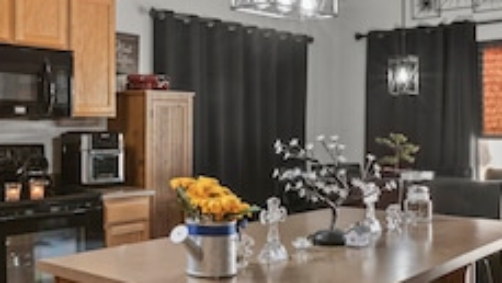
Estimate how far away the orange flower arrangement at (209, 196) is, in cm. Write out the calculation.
Edges: (177, 201), (259, 208)
Actual size: about 22.2 cm
Apparent size = sqrt((259 - 177)^2 + (208 - 201)^2) = 82 px
Focal length: about 660 px
Depth = focal length * actual size / apparent size = 660 * 22.2 / 82 = 178.7 cm
